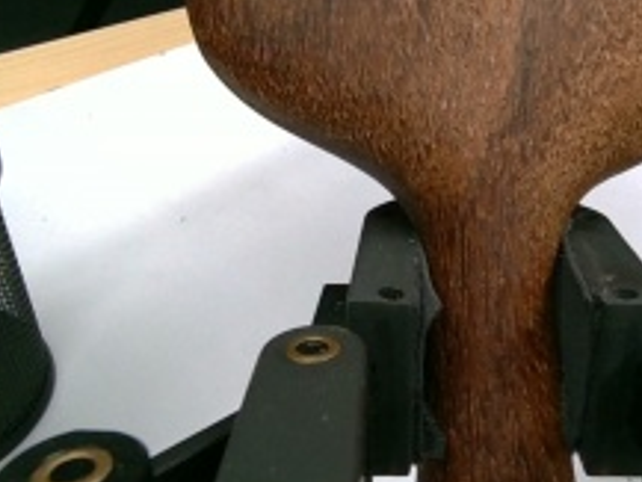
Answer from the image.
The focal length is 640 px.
Where along the depth axis is pixel (235,158), counting from the camera (cm)?
=> Its depth is about 38.2 centimeters.
Checking: how far is pixel (504,320) from my camera right now (cm)?
=> Roughly 7.7 centimeters.
Say the depth of pixel (335,252). [cm]
=> It's about 32.7 centimeters away.
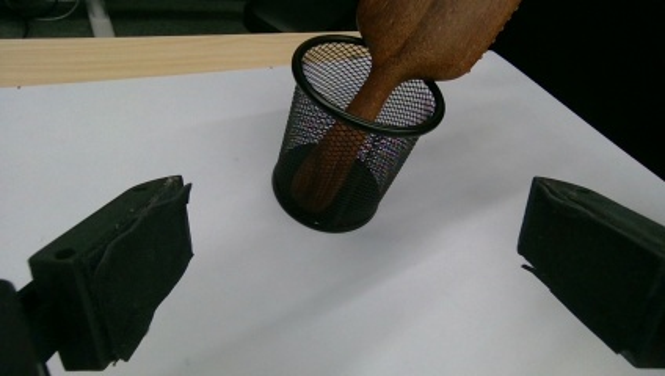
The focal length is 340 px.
Where along the depth axis is pixel (134,121), counting from the camera (cm)?
=> Its depth is about 25.2 centimeters.
Checking: how far is pixel (214,325) from my camera right now (cm)?
=> Roughly 17.9 centimeters.
Say the depth of pixel (593,220). [cm]
=> It's about 7.0 centimeters away.
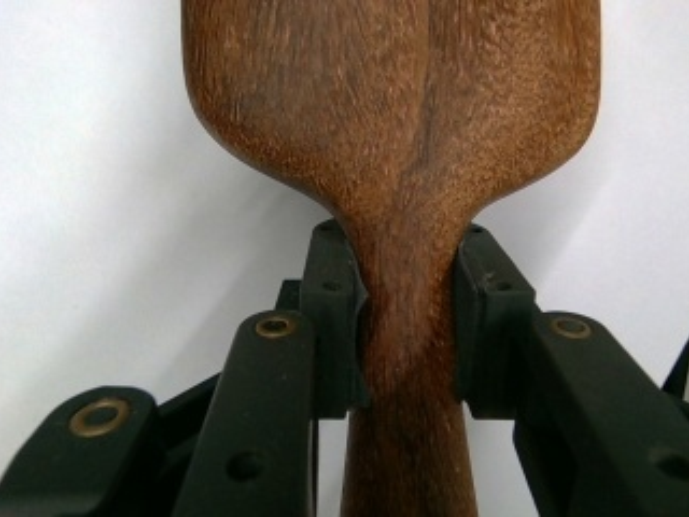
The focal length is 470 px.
Where along the depth axis is pixel (685,151), counting from the camera (cm)?
=> Its depth is about 14.9 centimeters.
Checking: how far is pixel (588,76) from my camera right now (cm)?
=> Roughly 8.8 centimeters.
Say the depth of pixel (453,470). [cm]
=> It's about 7.7 centimeters away.
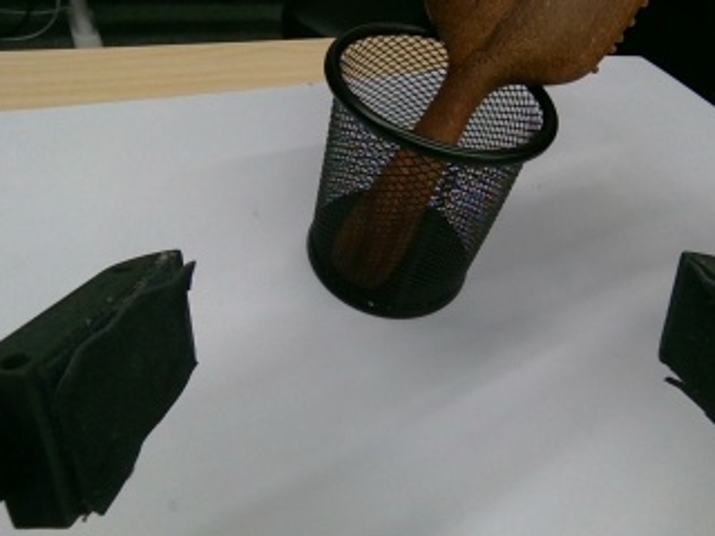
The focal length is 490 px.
Where along the depth axis is pixel (687,141), counting from the camera (cm)?
=> Its depth is about 39.9 centimeters.
Checking: how far is pixel (655,152) from my camera right now (cm)?
=> Roughly 37.4 centimeters.
Say the depth of pixel (231,380). [cm]
=> It's about 19.5 centimeters away.
